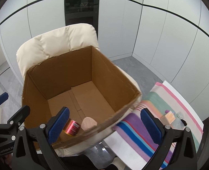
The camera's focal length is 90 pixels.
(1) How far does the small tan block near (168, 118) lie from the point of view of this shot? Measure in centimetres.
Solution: approx. 27.1 cm
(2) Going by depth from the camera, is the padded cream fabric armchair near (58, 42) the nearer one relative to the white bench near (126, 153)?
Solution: no
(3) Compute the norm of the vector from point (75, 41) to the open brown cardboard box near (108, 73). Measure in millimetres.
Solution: approx. 308 mm
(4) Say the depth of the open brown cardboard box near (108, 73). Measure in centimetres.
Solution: approx. 30.8 cm
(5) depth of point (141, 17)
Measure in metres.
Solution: approx. 0.943 m
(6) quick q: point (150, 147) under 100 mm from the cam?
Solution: no
